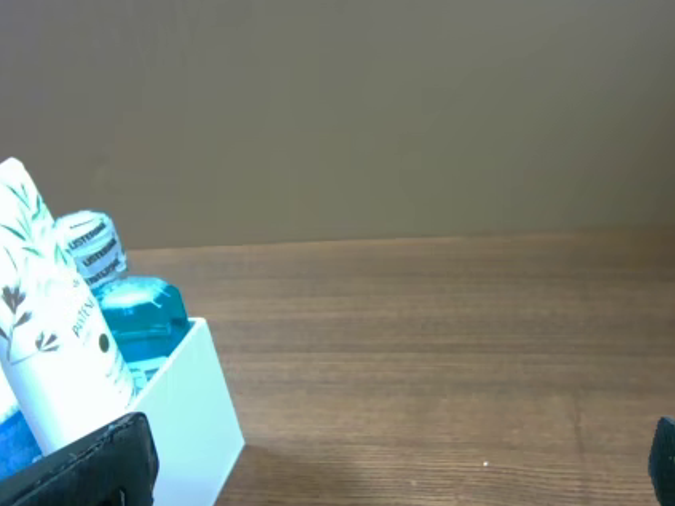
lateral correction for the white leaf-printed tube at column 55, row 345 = left
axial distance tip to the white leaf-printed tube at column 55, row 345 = 102 millimetres
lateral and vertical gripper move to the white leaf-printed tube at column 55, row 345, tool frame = 148 millimetres left, then 51 millimetres down
